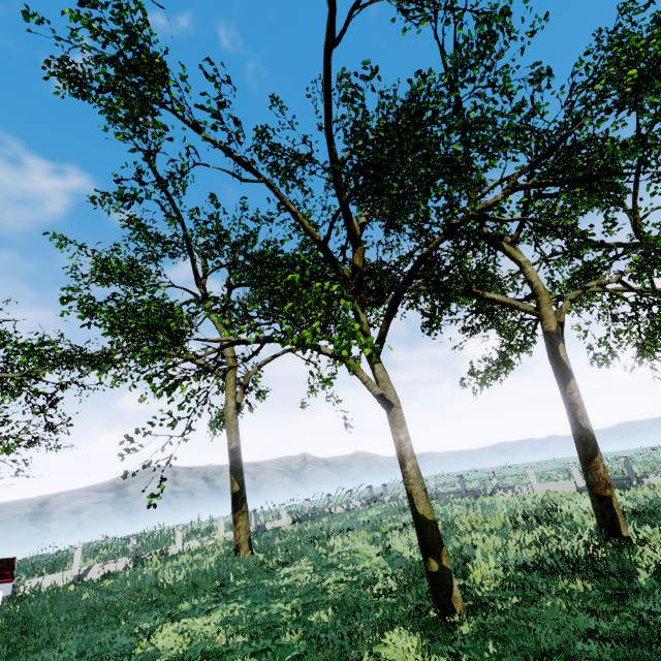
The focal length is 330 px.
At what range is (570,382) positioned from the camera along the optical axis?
1433 centimetres

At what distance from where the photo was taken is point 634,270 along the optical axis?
62.0ft

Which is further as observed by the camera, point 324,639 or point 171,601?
point 171,601

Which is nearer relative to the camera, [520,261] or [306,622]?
[306,622]

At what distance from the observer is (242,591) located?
14273 mm

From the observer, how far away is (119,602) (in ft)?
49.1

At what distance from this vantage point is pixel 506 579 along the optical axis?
35.5 ft

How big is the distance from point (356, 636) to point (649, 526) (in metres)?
12.8

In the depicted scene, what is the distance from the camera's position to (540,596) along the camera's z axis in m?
9.07

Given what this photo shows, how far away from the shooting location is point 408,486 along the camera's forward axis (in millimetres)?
10617

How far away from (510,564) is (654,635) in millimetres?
5454

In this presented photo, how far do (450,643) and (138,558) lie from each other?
2489cm

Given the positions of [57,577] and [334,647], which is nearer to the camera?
[334,647]

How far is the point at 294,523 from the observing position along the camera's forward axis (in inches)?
1266

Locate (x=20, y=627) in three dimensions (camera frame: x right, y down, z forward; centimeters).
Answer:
(-1272, 1217, 1355)

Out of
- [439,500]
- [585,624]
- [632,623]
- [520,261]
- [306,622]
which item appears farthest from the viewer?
[439,500]

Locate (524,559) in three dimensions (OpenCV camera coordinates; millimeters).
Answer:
(6706, 7922, 11445)

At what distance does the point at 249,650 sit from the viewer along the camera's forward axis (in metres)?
8.82

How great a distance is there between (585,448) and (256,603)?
14.4 metres

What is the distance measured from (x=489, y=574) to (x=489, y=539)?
4.60m

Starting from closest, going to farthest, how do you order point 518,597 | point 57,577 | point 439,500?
point 518,597
point 57,577
point 439,500

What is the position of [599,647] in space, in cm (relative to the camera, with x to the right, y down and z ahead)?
(536, 631, 659)

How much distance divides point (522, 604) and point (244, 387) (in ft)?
66.5
